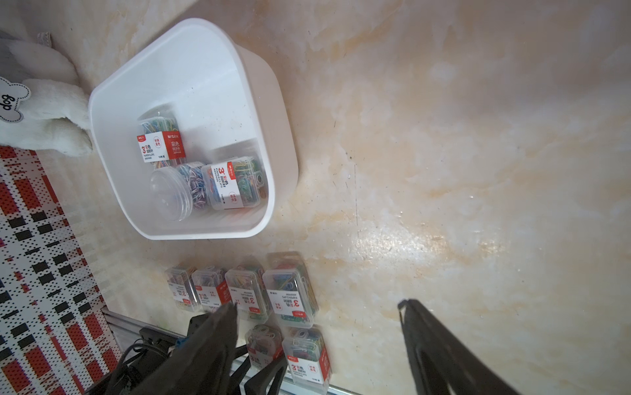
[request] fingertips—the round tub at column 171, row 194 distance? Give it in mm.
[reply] 231 mm.
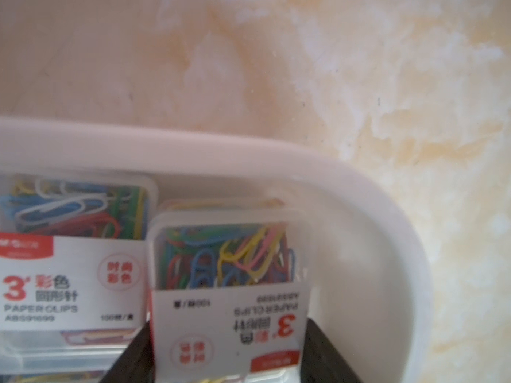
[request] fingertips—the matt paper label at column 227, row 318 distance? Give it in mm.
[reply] 25 mm.
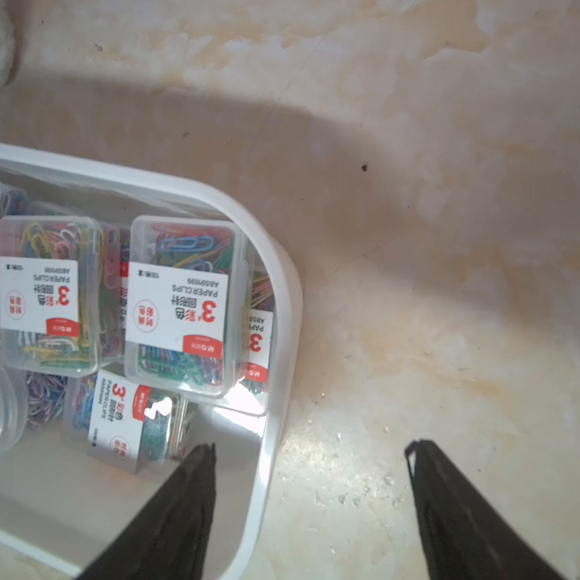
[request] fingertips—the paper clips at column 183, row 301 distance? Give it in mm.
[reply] 81 mm.
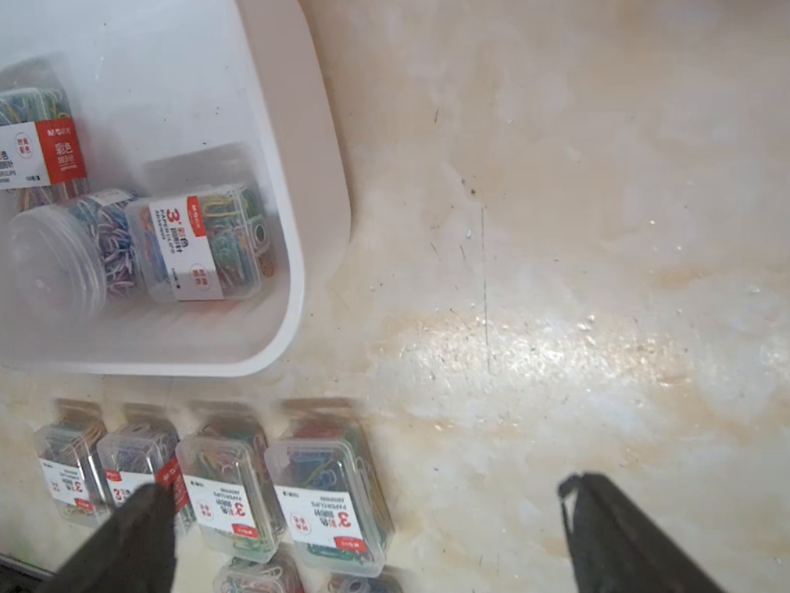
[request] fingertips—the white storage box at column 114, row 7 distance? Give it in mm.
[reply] 257 mm.
